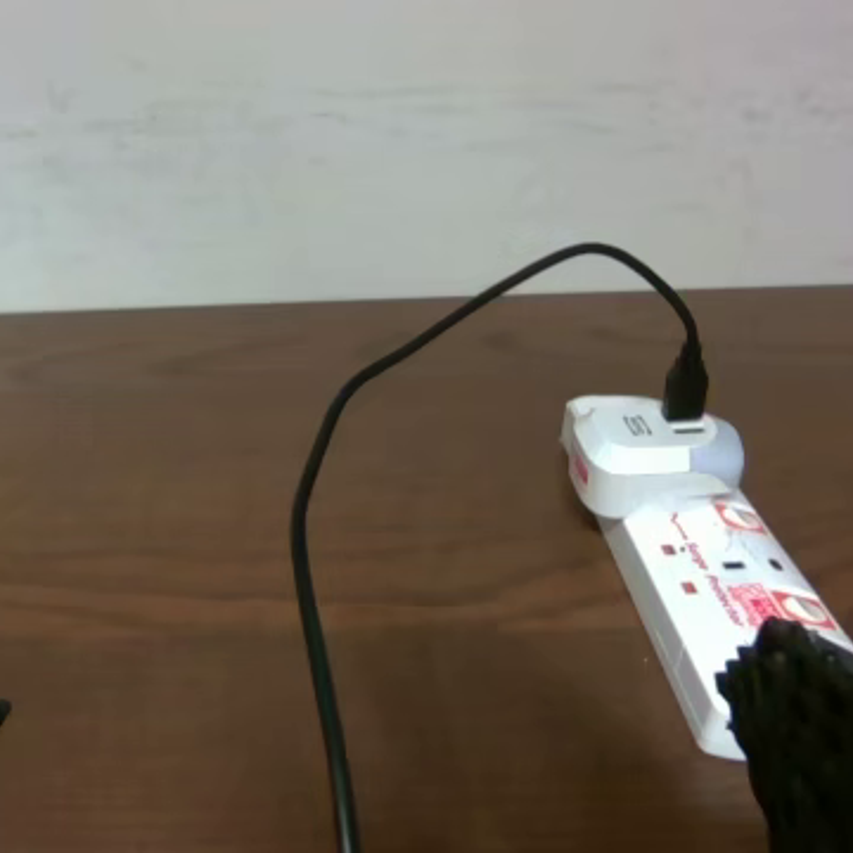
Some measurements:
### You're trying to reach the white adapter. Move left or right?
Right.

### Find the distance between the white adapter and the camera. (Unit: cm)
~30 cm.

